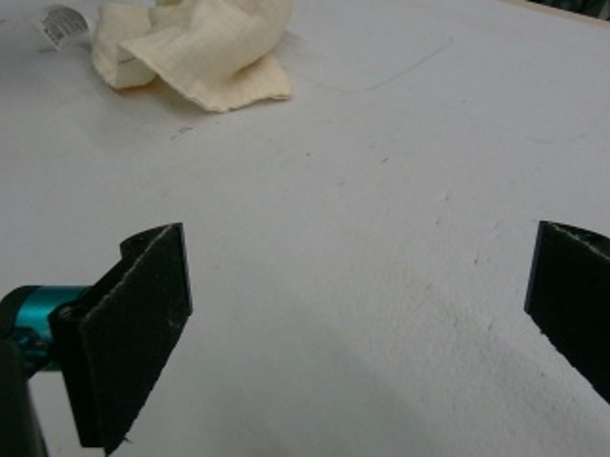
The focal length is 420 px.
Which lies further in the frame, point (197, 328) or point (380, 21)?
point (380, 21)

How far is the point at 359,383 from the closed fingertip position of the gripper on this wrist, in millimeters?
62

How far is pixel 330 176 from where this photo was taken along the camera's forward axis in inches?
8.97

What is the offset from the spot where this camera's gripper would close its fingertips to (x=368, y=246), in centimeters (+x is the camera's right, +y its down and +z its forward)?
(1.9, 0.2, 8.1)

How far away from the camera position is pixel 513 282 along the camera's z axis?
6.92 inches

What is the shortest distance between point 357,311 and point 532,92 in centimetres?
22.0

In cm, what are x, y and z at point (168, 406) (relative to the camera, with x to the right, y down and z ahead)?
(-4.8, 6.3, 14.7)

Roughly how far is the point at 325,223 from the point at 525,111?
0.166m

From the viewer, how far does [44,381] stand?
0.150m

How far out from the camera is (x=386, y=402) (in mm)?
144

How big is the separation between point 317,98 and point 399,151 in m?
0.078

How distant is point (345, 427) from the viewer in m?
0.139

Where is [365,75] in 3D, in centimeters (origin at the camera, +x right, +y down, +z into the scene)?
(4.5, -11.4, 30.5)

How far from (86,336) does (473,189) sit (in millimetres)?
201

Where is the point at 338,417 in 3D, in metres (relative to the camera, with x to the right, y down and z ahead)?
(0.011, 0.065, 0.141)

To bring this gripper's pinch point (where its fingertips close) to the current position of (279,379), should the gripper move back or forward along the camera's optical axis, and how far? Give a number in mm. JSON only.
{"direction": "forward", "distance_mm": 39}

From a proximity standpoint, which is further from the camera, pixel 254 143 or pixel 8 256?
pixel 254 143

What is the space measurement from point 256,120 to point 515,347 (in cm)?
19.5

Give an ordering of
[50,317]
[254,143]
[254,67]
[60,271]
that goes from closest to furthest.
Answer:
[50,317], [60,271], [254,143], [254,67]

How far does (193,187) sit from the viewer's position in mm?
225

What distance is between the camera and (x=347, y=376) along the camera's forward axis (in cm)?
15.1

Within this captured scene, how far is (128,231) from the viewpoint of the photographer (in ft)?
0.671

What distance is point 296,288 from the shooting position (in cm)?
17.8

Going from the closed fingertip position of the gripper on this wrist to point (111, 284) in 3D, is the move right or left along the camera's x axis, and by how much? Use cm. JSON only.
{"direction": "left", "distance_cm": 4.5}

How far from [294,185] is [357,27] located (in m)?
0.216

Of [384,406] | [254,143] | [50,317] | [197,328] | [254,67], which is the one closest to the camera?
[50,317]

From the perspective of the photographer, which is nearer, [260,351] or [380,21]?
[260,351]
